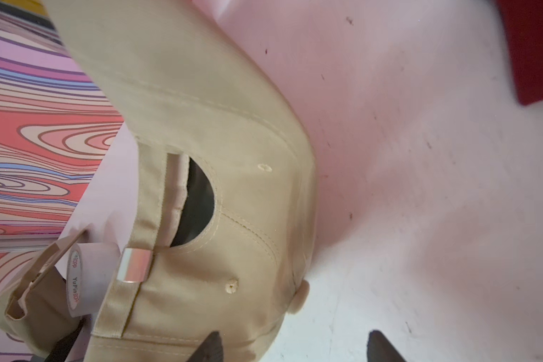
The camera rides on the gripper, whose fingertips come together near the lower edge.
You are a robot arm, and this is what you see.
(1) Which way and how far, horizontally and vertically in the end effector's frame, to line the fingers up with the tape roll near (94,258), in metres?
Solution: 0.291 m to the left, 0.123 m down
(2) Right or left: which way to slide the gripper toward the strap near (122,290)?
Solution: left
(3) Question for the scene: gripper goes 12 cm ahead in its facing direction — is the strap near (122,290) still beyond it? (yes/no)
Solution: no
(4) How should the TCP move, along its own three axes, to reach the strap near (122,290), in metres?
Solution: 0.121 m to the left, 0.033 m down, 0.060 m forward
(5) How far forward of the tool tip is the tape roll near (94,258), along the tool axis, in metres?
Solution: about 0.209 m
